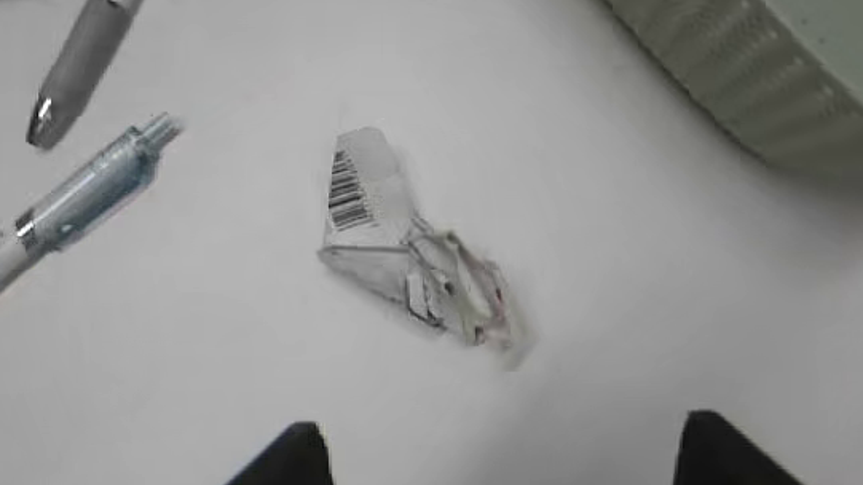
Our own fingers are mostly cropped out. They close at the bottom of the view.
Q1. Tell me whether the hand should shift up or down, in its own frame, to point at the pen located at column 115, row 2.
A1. up

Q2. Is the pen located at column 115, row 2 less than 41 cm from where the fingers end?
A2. yes

